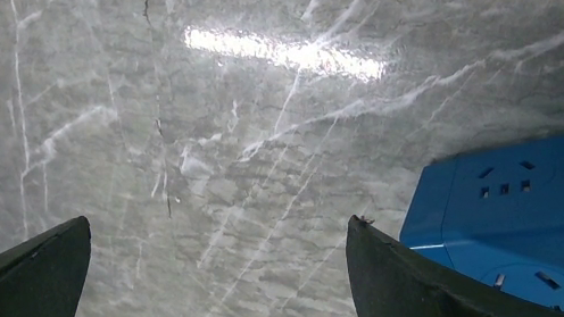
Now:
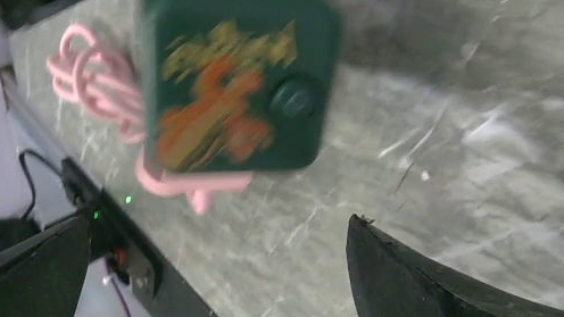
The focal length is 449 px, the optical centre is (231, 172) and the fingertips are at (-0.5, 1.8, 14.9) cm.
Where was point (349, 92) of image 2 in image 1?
[119, 163]
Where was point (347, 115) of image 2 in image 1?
[125, 177]
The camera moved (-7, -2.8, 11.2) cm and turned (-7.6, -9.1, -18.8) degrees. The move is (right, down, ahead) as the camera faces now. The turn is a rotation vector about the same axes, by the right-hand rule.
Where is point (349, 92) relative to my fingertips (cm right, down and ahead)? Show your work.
Match in image 1: (119, 163)
Lens distortion: small
Without the rotation = (119, 163) rotated by (7.6, 9.1, 18.8) degrees = (209, 81)
Shift in x = 209 - 349 = -140 px
Pixels from centre = 209 - 231 = -22 px
Depth = (focal length · move right - pixels from centre · move ahead) / shift = (449 · (-7) - (-22) · 11.2) / (-140) = (-3143 - (-246.4)) / (-140) = -2896.6 / (-140) = 20.7 cm
Right of the camera = (x - centre x) · depth / focal length = (349 - 231) · 20.7 / 449 = 5.4 cm
Down from the camera = (y - centre y) · depth / focal length = (92 - 172) · 20.7 / 449 = -3.7 cm
Offset = (right, down, depth) - fingertips = (5.4, -3.7, 20.7) - (-0.5, 1.8, 14.9) = (5.9, -5.5, 5.8) cm
Between the fingers? no
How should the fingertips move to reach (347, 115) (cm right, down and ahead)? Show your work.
Match in image 1: (125, 177)
Lens distortion: small
Without the rotation = (125, 177) rotated by (7.6, 9.1, 18.8) degrees = (210, 96)
Shift in x = 210 - 347 = -137 px
Pixels from centre = 210 - 231 = -21 px
Depth = (focal length · move right - pixels from centre · move ahead) / shift = (449 · (-7) - (-21) · 11.2) / (-137) = (-3143 - (-235.2)) / (-137) = -2907.8 / (-137) = 21.2 cm
Right of the camera = (x - centre x) · depth / focal length = (347 - 231) · 21.2 / 449 = 5.5 cm
Down from the camera = (y - centre y) · depth / focal length = (115 - 172) · 21.2 / 449 = -2.7 cm
Offset = (right, down, depth) - fingertips = (5.5, -2.7, 21.2) - (-0.5, 1.8, 14.9) = (6.0, -4.5, 6.3) cm
Between the fingers? no
